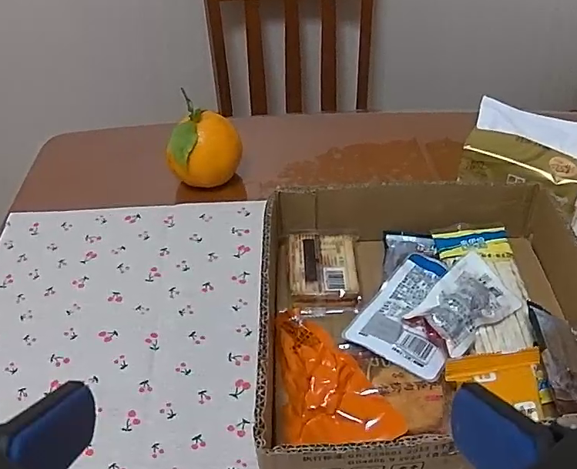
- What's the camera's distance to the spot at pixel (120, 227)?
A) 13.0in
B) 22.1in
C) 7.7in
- B)
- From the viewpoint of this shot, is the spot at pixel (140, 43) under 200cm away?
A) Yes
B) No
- A)
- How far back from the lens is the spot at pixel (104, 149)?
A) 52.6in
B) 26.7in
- B)
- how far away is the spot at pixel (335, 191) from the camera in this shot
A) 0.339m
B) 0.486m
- B)
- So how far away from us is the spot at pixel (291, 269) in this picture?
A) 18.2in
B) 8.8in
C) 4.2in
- A)
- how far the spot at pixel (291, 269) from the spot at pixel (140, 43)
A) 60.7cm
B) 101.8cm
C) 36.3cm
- B)
